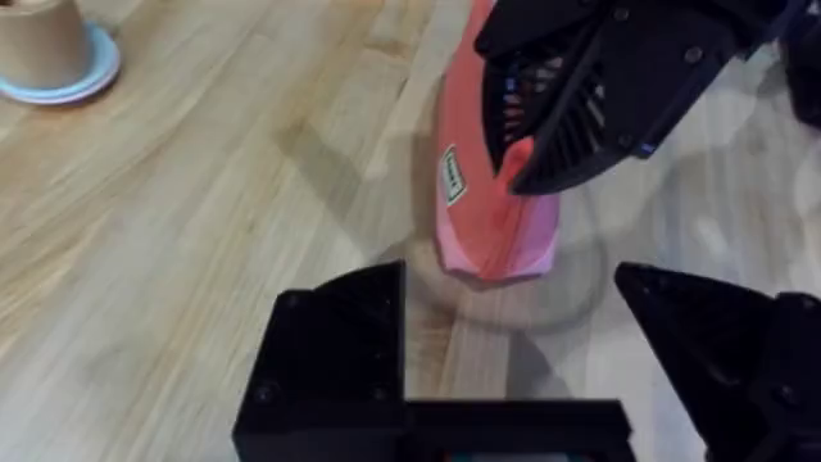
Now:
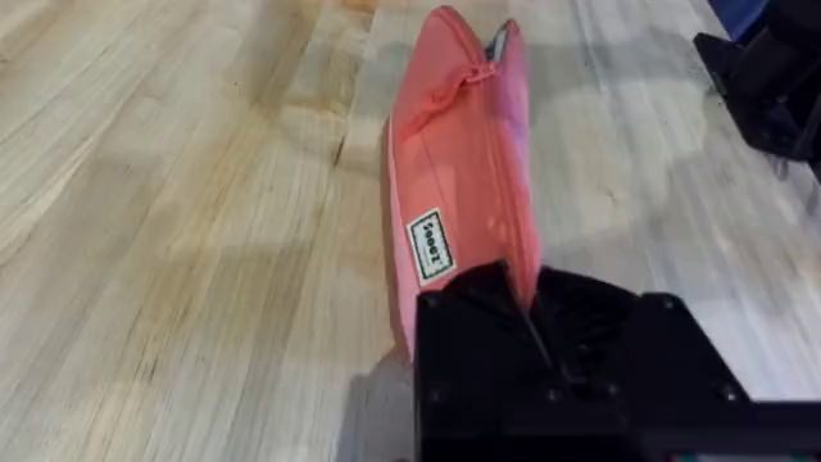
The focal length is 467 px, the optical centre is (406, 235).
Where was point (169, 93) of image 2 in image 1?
[277, 32]
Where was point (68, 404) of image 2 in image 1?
[201, 236]
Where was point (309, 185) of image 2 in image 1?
[374, 113]
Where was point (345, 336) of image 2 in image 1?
[386, 224]
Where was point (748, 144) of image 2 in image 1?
[798, 118]
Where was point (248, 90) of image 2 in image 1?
[336, 34]
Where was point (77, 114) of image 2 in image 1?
[211, 44]
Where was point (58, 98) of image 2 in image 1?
[199, 30]
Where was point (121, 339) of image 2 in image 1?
[234, 202]
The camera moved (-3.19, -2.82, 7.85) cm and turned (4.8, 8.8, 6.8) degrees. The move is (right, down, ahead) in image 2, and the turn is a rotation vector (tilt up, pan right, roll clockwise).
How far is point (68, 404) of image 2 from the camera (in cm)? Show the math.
In image 1: (201, 236)
Lens distortion: small
With the camera's turn undone = (201, 236) rotated by (-4.8, -8.8, -6.8) degrees = (111, 308)
Shift in y = 308 - 404 = -96 px
Pixels from centre = 308 - 235 = 73 px
Depth = (focal length * move down - pixels from centre * move ahead) / shift = (467 * (-2.82) - 73 * 7.85) / (-96) = (-1316.94 - 573.05) / (-96) = -1889.99 / (-96) = 19.7 cm
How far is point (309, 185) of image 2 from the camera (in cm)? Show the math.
In image 1: (374, 113)
Lens distortion: small
With the camera's turn undone = (374, 113) rotated by (-4.8, -8.8, -6.8) degrees = (290, 160)
Shift in y = 160 - 185 = -25 px
Pixels from centre = 160 - 235 = -75 px
Depth = (focal length * move down - pixels from centre * move ahead) / shift = (467 * (-2.82) - (-75) * 7.85) / (-25) = (-1316.94 - (-588.75)) / (-25) = -728.19 / (-25) = 29.1 cm
